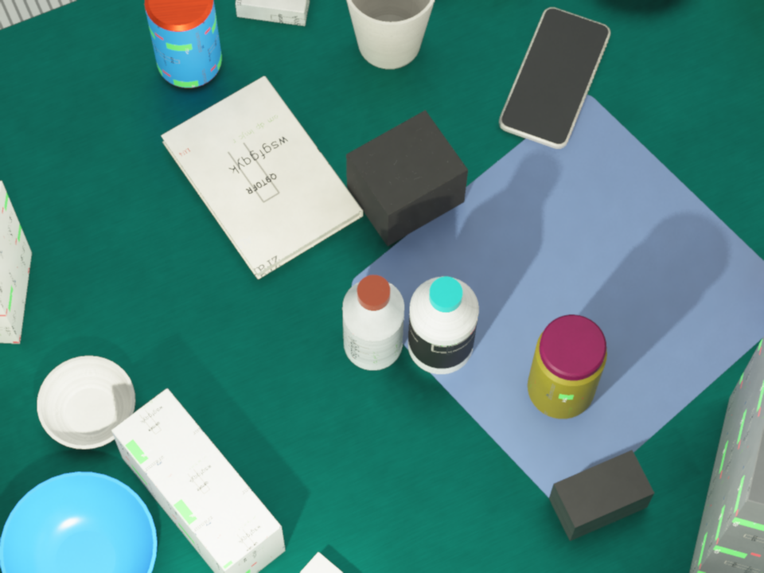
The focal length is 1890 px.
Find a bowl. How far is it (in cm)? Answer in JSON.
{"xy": [85, 401], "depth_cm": 177.8}
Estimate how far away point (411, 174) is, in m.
1.791
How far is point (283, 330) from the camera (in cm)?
181.1
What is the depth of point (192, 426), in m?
1.682
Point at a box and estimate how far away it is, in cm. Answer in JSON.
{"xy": [198, 488], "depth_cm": 166.1}
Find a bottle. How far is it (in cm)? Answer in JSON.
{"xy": [442, 325], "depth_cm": 170.2}
